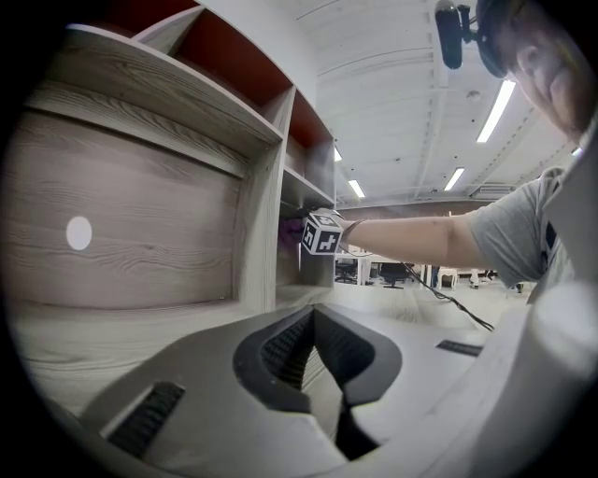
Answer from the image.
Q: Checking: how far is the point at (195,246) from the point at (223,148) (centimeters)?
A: About 21 centimeters.
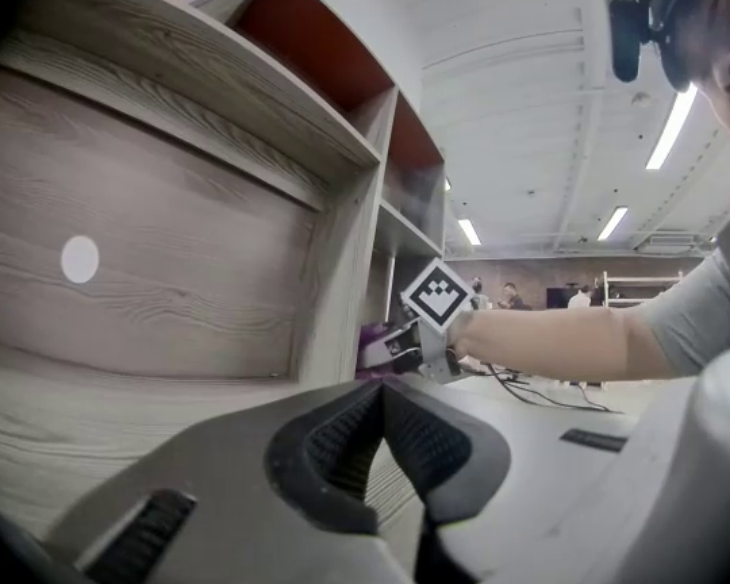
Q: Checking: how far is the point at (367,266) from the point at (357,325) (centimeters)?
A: About 7 centimeters.
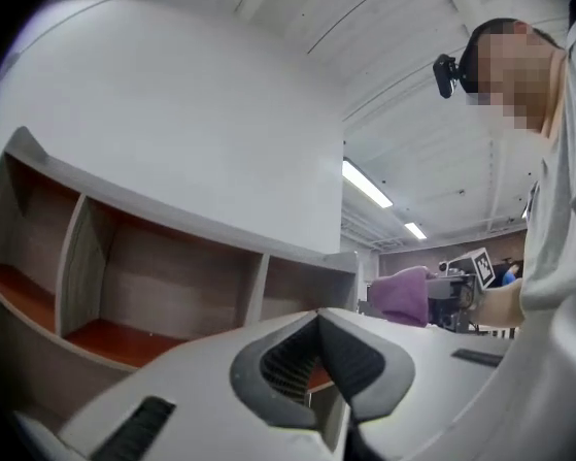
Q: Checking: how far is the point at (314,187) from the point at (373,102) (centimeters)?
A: About 139 centimeters.
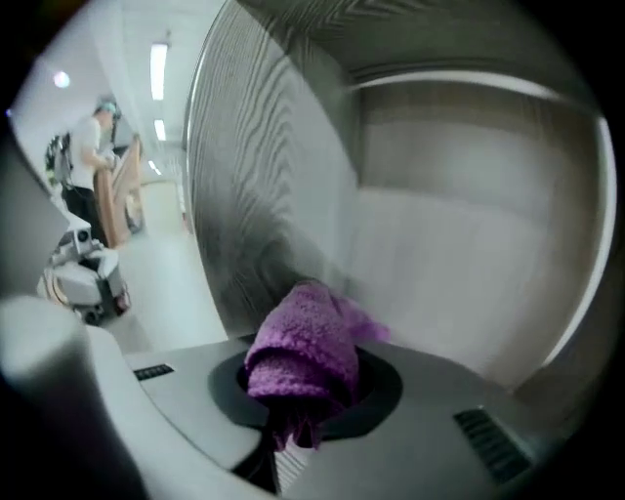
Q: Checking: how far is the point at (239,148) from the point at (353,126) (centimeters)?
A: About 11 centimeters.
